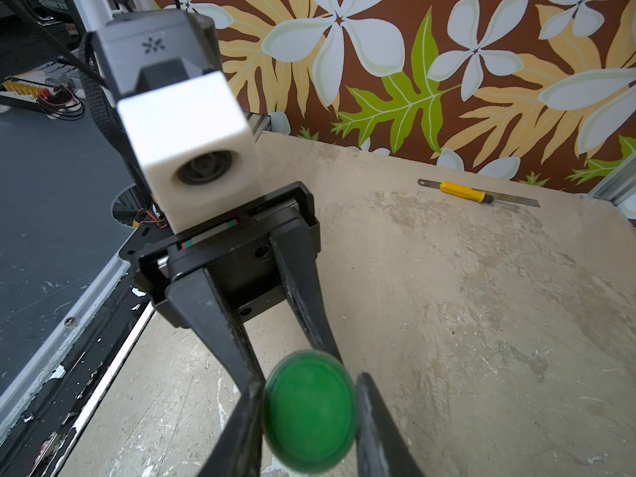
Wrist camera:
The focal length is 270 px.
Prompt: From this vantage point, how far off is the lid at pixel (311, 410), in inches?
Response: 3.4 in

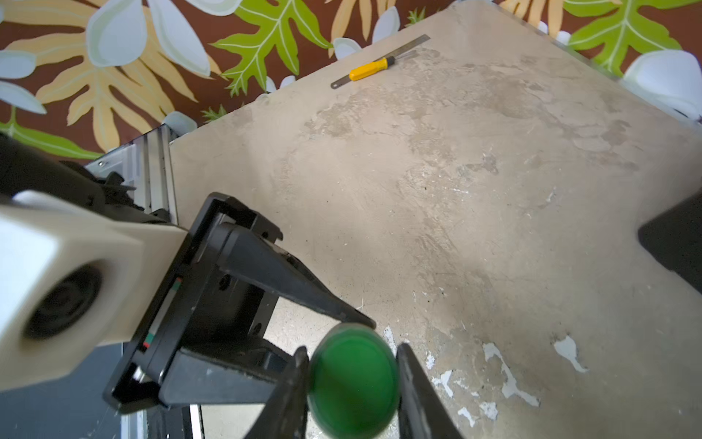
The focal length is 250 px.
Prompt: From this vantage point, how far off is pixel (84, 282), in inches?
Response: 2.5 in

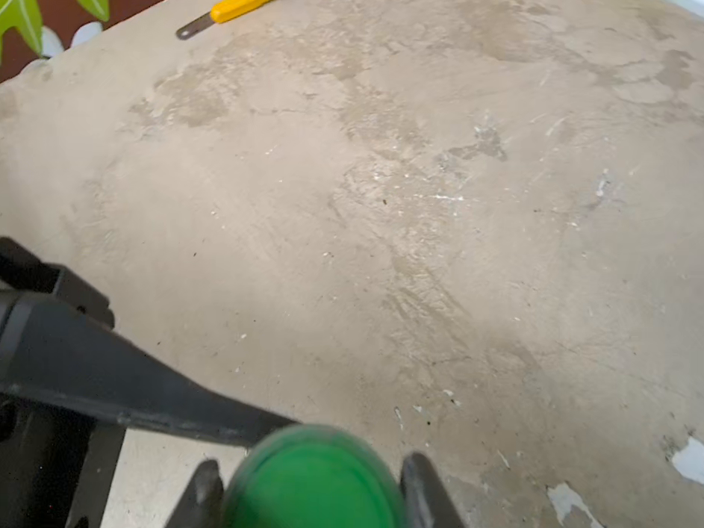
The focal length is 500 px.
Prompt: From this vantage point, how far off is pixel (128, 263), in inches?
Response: 13.9 in

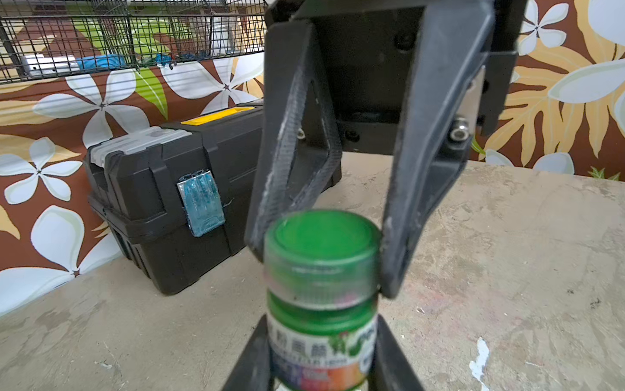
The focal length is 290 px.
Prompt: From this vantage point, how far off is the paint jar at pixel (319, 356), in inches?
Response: 2.9 in

